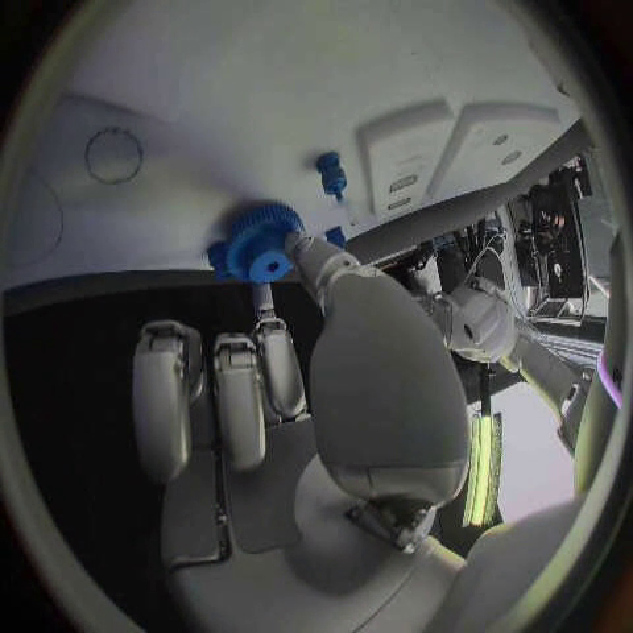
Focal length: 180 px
Prompt: Between the spot at column 319, row 152 and the spot at column 317, row 178, what's closest to the camera?
Response: spot at column 319, row 152

Prompt: How far from the spot at column 194, row 173 is the spot at column 319, row 152? Give it in centimetres.
Response: 6.3

Prompt: How far is the spot at column 352, row 207 from where the picture was taken? Give it in centimetres.
Response: 15.0

